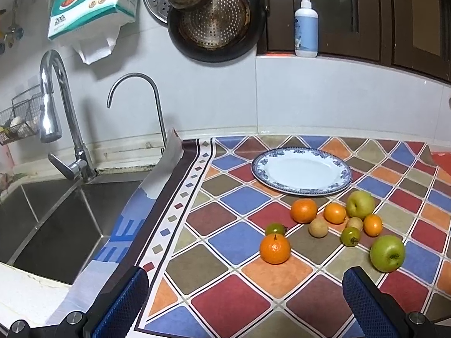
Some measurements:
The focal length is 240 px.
Say the green apple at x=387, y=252 is blown leftward. Does it drift toward the edge or the middle of the image?
the middle
If you had to point to where the plate at x=296, y=171 is, would you point left or right of centre?
right
Measuring each object's horizontal distance from the right edge of the image, which is farther, the orange at x=274, y=249 or the green apple?
the orange
If this image were split down the middle into two tiles, which tile would lack the plate at x=296, y=171, left or right?
left
